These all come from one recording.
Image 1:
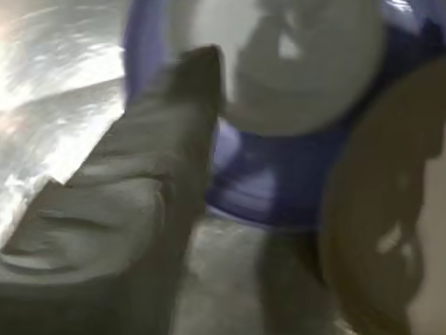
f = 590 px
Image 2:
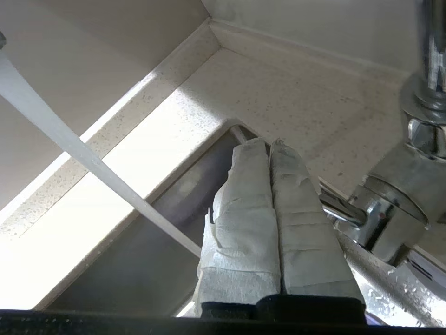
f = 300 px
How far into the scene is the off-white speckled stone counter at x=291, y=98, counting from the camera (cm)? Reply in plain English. Around 35.3 cm.
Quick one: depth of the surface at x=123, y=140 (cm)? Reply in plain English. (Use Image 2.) Roughly 49.0 cm from the viewpoint.
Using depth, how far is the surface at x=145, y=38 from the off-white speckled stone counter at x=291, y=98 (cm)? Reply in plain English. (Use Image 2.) I get 24.8 cm.
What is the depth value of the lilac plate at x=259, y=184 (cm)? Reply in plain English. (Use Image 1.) Its depth is about 35.3 cm.
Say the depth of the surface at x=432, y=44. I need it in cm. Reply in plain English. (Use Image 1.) Estimated at 33.6 cm.
